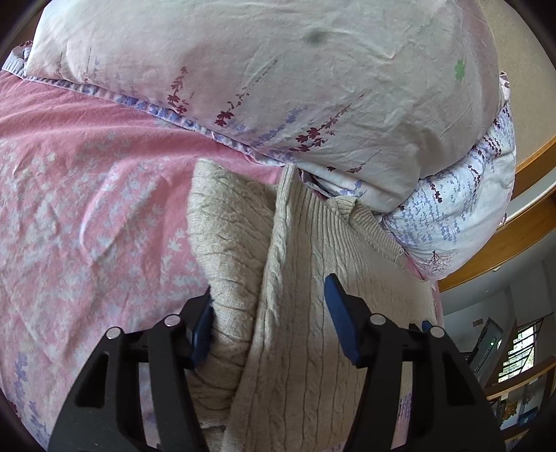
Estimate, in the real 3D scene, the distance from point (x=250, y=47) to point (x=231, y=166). 3.8 inches
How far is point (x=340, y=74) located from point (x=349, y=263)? 5.9 inches
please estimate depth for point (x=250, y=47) 3.3 inches
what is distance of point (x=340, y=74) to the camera 3.9 inches
